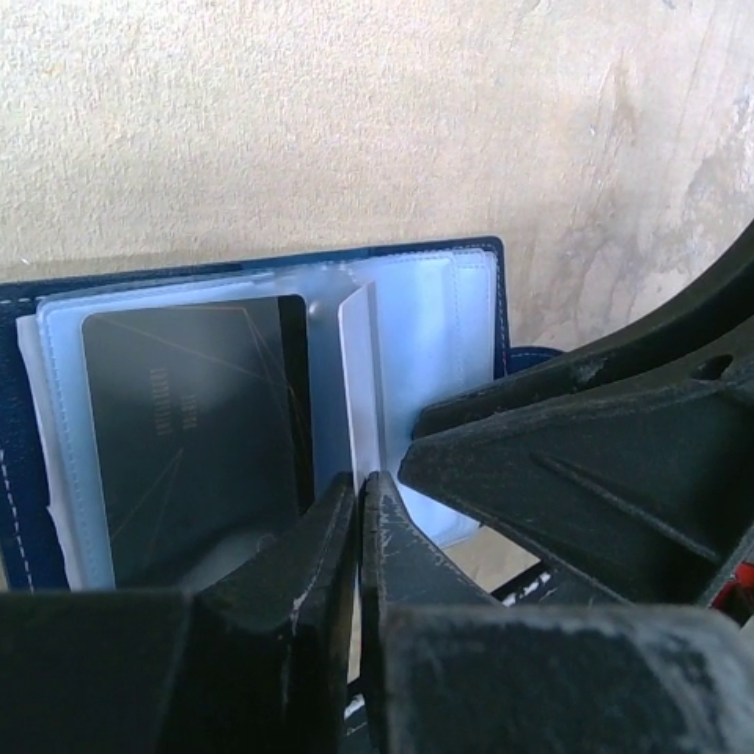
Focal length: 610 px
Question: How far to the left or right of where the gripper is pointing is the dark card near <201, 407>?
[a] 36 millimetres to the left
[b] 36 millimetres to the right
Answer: a

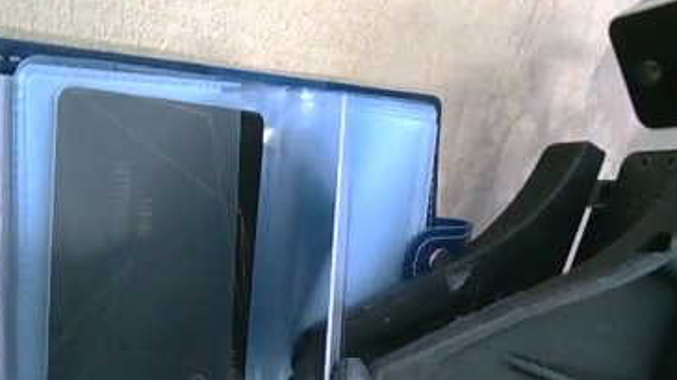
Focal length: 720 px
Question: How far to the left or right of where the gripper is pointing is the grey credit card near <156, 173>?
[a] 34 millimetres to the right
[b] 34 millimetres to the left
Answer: b

